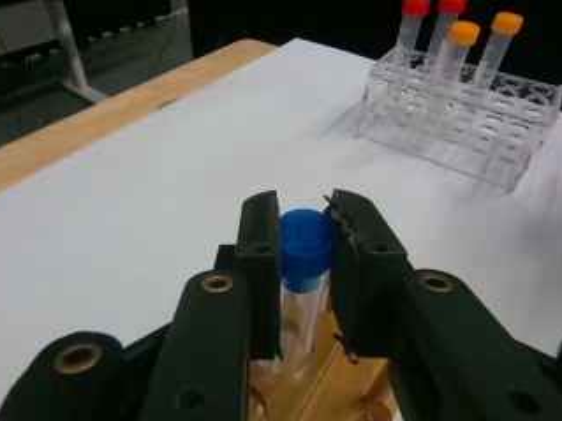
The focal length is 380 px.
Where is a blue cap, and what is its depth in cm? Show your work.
Position in the image: (305, 233)
Endpoints: (306, 210), (306, 291)
Size in the image = 291 - 210 = 81 px
True size ≈ 2.1 cm
Depth = focal length * true size / size in the image = 380 * 2.1 / 81 = 9.9 cm
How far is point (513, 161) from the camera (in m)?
0.322
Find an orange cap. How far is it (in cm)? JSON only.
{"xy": [508, 22], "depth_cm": 31.8}
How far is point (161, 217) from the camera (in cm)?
30.3
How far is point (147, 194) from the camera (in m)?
0.322
